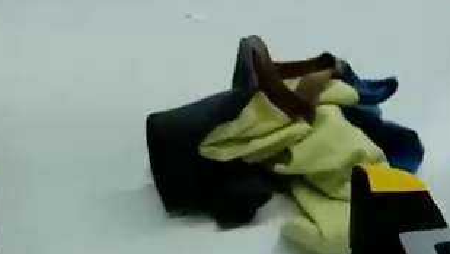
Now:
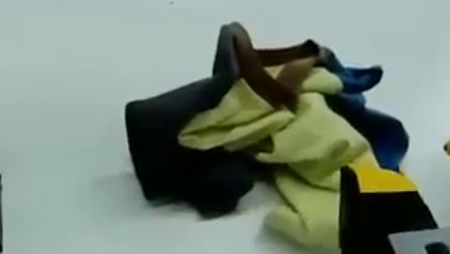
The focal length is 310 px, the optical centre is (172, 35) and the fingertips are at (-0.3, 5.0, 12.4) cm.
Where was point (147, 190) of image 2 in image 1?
[167, 202]
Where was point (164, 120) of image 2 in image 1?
[184, 132]
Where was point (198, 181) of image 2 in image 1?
[218, 193]
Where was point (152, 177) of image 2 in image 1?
[171, 189]
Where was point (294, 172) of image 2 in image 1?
[311, 184]
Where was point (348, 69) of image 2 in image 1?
[364, 81]
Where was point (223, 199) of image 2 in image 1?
[242, 210]
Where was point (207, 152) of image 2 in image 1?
[226, 164]
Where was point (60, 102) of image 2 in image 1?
[78, 115]
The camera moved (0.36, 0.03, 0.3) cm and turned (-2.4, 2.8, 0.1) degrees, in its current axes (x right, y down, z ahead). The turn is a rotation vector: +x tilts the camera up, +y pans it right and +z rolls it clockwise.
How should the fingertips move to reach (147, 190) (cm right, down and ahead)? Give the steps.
Match in image 1: (167, 202)
Lens distortion: too large to triangulate
Estimated depth ≈ 20.1 cm
Right of the camera ≈ -1.8 cm
Down from the camera ≈ 11.1 cm
From the fingertips = (right, down, depth) − fingertips = (-1.8, 11.1, 20.1) − (-0.3, 5.0, 12.4) = (-1.5, 6.1, 7.7) cm
If I closed now, would that point be between the fingertips? no
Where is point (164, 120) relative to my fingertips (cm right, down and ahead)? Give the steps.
Match in image 1: (184, 132)
Lens distortion: small
Corrected for the turn = (184, 132) rotated by (2.4, -2.8, -0.1) degrees = (169, 118)
Parallax in x = 169 − 164 = 5 px, too small to triangulate
Estimated depth ≈ 19.0 cm
Right of the camera ≈ -0.5 cm
Down from the camera ≈ 5.4 cm
From the fingertips = (right, down, depth) − fingertips = (-0.5, 5.4, 19.0) − (-0.3, 5.0, 12.4) = (-0.2, 0.4, 6.6) cm
If I closed now, would that point be between the fingertips? no
